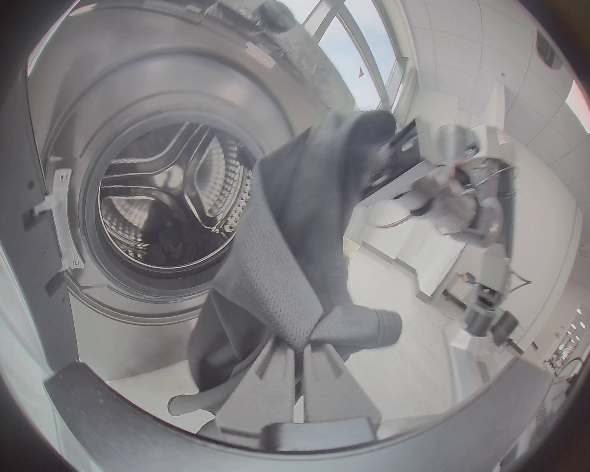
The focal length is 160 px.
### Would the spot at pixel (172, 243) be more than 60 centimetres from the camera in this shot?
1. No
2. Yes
1.

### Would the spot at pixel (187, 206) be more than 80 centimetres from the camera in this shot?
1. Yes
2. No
2.

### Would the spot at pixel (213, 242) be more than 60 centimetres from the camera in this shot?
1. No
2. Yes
1.

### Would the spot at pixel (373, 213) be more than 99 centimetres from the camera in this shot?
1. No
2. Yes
2.

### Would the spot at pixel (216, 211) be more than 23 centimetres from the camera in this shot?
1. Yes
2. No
1.

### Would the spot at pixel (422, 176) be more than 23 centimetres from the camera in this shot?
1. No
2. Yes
1.

